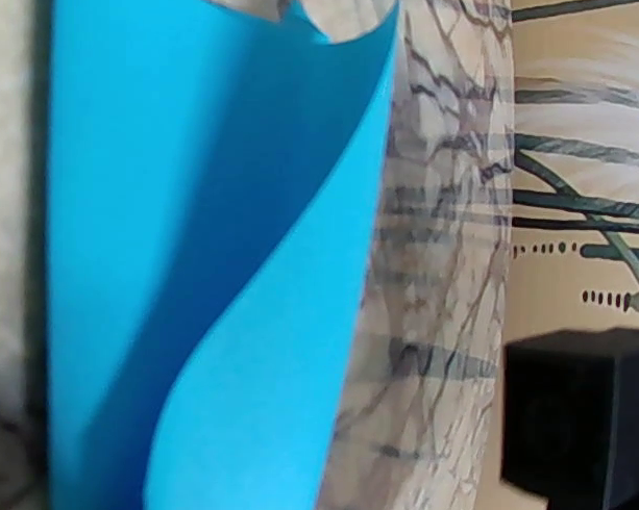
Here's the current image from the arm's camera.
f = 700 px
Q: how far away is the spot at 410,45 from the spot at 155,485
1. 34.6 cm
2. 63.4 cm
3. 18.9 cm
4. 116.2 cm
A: 3. 18.9 cm
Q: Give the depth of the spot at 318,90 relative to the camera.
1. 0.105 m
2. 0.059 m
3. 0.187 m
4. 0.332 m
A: 1. 0.105 m
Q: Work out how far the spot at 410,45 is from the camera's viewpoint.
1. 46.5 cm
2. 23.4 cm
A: 2. 23.4 cm
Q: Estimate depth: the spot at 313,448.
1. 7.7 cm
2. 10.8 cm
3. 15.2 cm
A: 2. 10.8 cm
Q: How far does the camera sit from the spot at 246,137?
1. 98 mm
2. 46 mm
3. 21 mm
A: 1. 98 mm
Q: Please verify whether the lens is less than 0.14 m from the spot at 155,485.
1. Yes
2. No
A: 1. Yes
